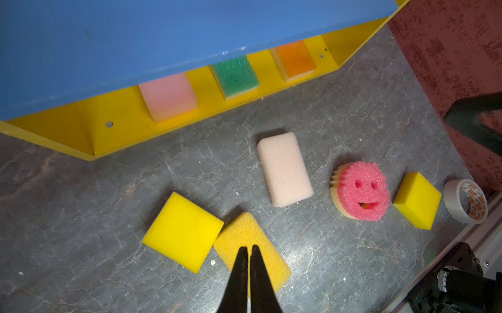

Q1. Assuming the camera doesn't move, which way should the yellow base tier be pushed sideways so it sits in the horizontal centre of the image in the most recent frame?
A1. Right.

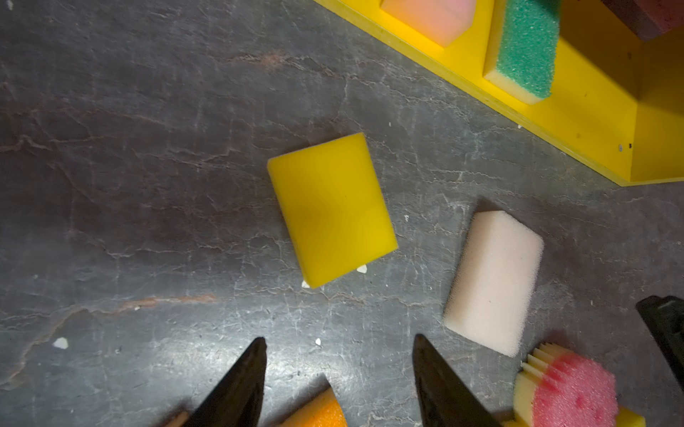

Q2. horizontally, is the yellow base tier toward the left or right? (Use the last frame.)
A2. Right.

